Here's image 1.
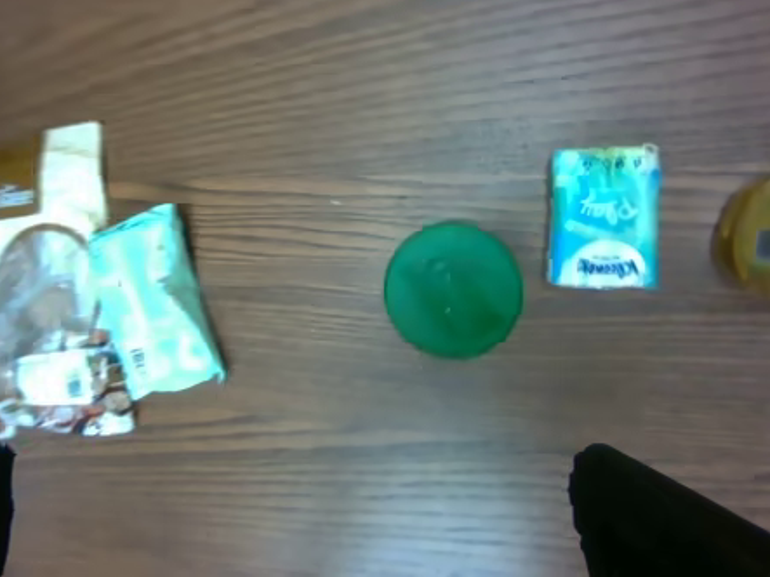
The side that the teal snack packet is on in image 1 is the right.
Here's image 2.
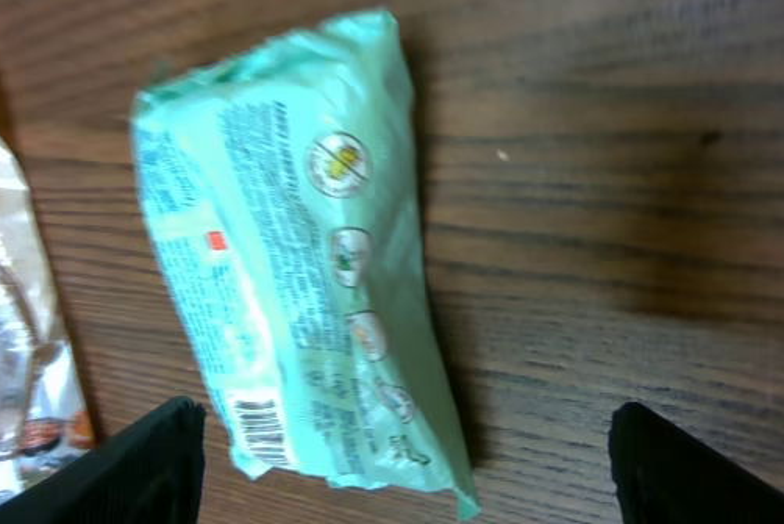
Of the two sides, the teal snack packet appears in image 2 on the left.
